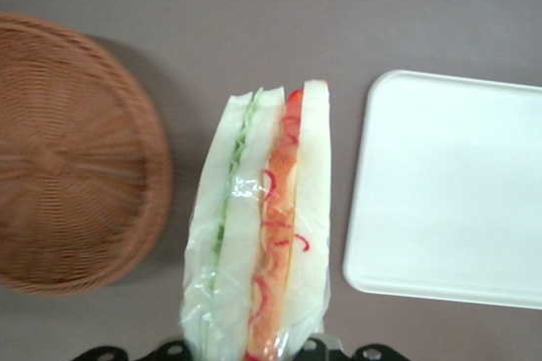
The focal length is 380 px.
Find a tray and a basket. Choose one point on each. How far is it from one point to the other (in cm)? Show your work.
Tray: at (493, 194), depth: about 44.8 cm
Basket: at (57, 154), depth: about 43.0 cm
Gap across the image: about 50.2 cm
Depth gap = 44.8 - 43.0 = 1.8 cm
Total distance = sqrt(gap across the image^2 + depth gap^2) = sqrt(50.2^2 + 1.8^2) = 50.2 cm
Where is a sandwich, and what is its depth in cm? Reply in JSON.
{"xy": [265, 243], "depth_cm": 11.9}
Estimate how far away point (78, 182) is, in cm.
43.8
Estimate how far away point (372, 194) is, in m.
0.45
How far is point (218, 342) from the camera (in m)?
0.11
